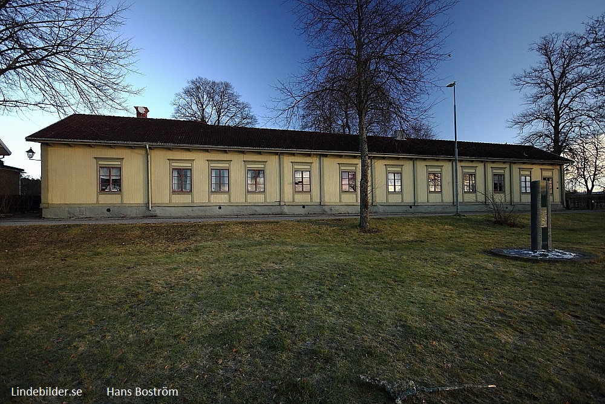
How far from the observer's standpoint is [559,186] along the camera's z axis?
2780 centimetres

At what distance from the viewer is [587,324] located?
4078 millimetres

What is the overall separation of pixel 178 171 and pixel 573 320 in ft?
63.0

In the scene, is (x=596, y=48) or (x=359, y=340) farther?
(x=596, y=48)

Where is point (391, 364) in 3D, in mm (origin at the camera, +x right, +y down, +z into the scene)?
(891, 1636, 3096)

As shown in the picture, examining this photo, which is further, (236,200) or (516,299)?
(236,200)

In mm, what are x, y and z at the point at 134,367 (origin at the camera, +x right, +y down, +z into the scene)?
(-1673, 1652, 3068)

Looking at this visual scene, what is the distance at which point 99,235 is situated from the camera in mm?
11281

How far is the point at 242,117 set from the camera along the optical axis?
3822cm

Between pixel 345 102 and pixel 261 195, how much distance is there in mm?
9465

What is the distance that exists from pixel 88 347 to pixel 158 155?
56.5 feet

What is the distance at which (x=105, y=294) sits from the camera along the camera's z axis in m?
5.31

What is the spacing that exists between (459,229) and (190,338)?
13.7 meters

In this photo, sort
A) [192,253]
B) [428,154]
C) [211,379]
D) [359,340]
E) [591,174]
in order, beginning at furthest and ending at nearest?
[591,174]
[428,154]
[192,253]
[359,340]
[211,379]

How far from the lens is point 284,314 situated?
443cm

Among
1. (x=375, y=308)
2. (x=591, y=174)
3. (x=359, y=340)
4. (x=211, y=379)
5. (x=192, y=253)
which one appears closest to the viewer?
(x=211, y=379)

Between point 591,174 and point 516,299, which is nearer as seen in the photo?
point 516,299

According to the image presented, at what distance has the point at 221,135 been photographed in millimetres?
21641

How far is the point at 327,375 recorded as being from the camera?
2.93 m

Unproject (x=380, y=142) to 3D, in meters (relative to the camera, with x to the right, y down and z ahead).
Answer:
(6.25, -4.76, 24.73)

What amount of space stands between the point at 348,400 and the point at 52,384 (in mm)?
2695

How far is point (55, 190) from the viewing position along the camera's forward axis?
1739 centimetres

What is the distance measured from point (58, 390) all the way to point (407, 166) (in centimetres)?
2351
